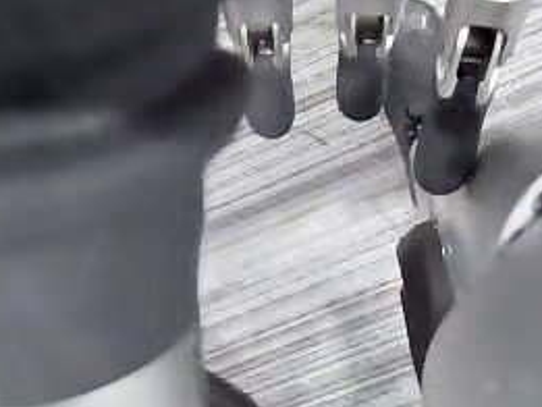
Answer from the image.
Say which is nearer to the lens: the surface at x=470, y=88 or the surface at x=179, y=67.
the surface at x=179, y=67

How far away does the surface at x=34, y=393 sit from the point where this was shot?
0.064 m

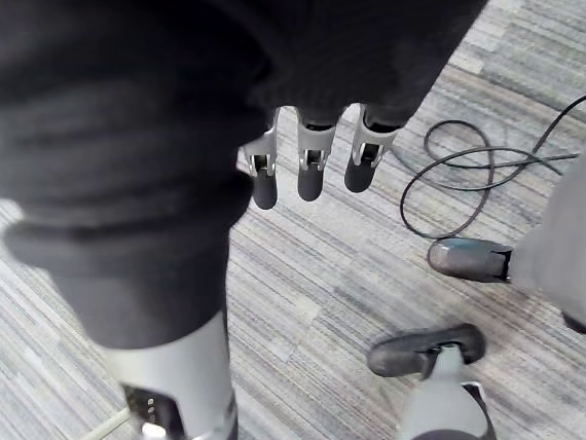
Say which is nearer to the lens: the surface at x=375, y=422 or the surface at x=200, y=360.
the surface at x=200, y=360

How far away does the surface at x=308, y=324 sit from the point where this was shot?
0.615 m

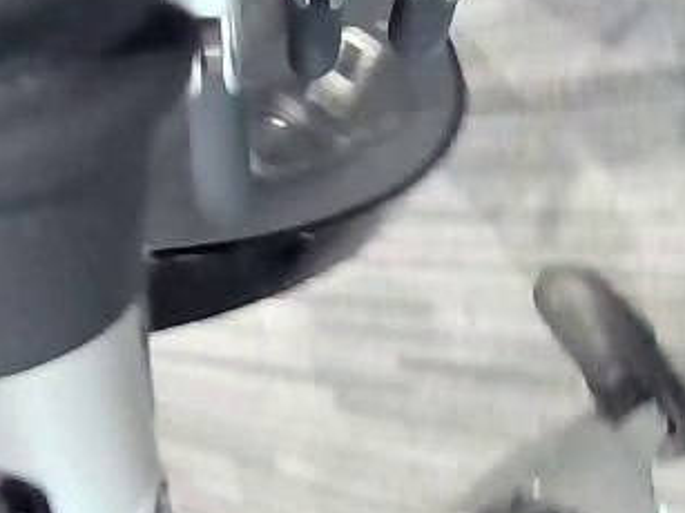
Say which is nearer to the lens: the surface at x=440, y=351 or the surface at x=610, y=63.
the surface at x=610, y=63

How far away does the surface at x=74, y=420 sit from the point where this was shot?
0.062 m

